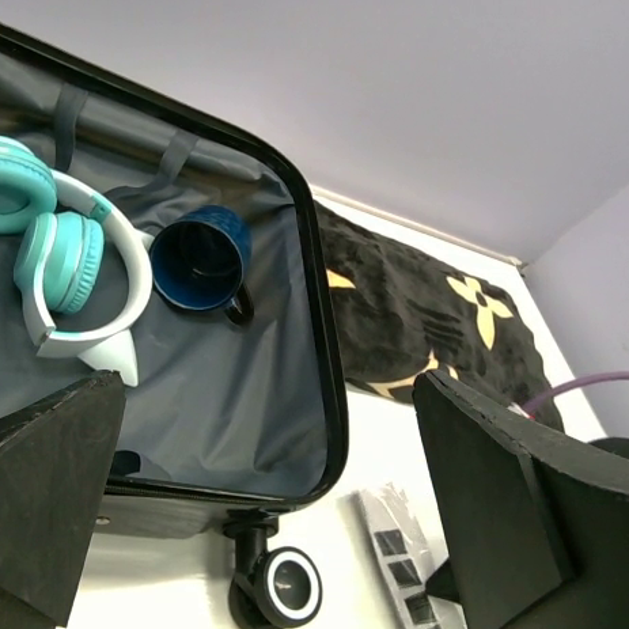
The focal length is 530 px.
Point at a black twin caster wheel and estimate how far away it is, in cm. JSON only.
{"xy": [275, 595], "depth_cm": 37.1}
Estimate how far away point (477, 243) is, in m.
1.015
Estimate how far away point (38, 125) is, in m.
0.522
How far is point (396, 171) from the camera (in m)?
0.844
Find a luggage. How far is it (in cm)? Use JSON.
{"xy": [235, 438], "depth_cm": 46.3}
